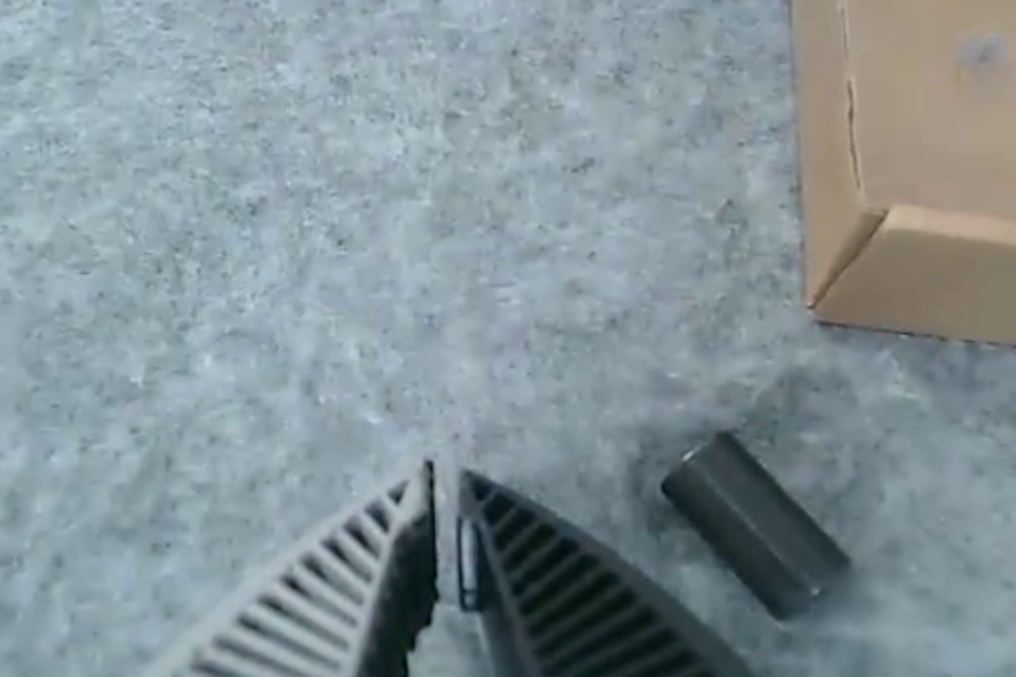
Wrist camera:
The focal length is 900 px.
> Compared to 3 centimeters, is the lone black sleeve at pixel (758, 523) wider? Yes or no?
no
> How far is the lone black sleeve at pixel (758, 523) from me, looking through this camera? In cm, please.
Roughly 16.1 centimeters.
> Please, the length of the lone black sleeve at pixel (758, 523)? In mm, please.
About 34 millimeters, I think.
